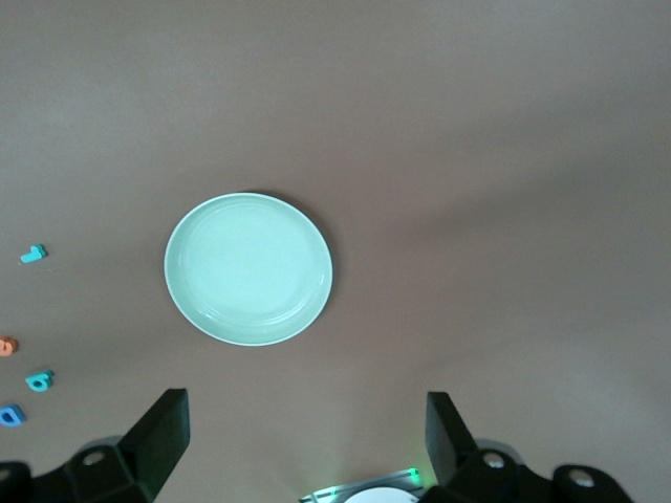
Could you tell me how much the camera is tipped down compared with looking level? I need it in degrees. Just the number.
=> 69
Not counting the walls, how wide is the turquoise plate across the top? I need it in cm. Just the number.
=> 18.8
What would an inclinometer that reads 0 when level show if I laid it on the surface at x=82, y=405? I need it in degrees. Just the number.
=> 0
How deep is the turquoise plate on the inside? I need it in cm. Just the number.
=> 1.8
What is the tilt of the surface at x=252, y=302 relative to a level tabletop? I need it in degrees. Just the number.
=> 2
